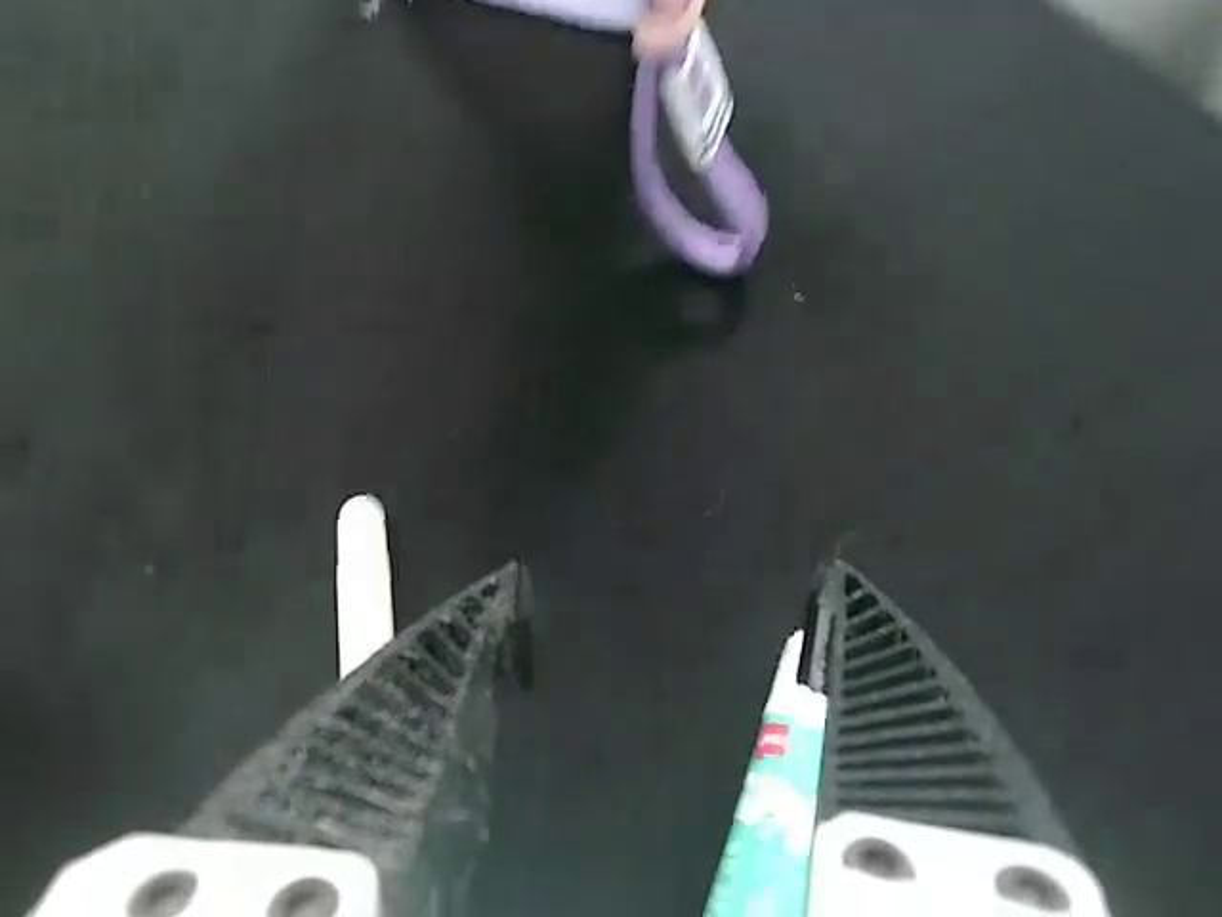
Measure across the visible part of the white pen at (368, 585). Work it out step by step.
Real size: about 1.4 cm
Opposite edges: (334, 587), (391, 585)
Size in the image = sqrt((391 - 334)^2 + (587 - 585)^2) = 57 px
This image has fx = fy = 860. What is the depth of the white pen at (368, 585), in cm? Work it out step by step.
Depth = focal length * real size / size in the image = 860 * 1.4 / 57 = 21.1 cm
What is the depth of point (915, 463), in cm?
25.5
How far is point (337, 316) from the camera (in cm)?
25.5
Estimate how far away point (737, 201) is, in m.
0.268
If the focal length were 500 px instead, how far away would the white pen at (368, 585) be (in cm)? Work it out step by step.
Depth = focal length * real size / size in the image = 500 * 1.4 / 57 = 12.3 cm
